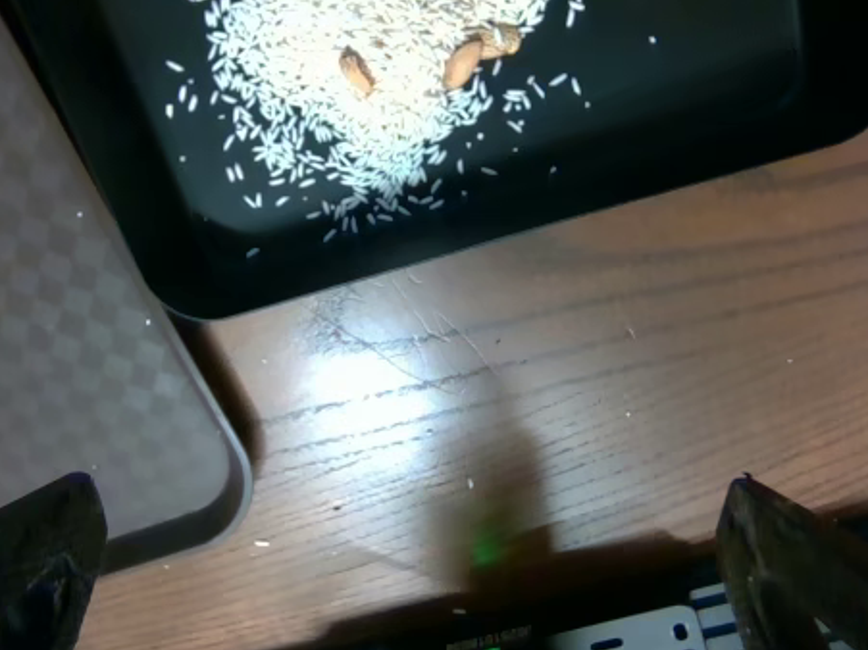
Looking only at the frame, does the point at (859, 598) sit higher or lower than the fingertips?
lower
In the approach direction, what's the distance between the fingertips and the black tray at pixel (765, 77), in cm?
18.3 centimetres
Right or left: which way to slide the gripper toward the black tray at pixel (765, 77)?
right
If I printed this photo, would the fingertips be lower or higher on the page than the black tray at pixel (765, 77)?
lower
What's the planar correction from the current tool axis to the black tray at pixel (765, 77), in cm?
right: 13.9 centimetres, up: 5.1 centimetres
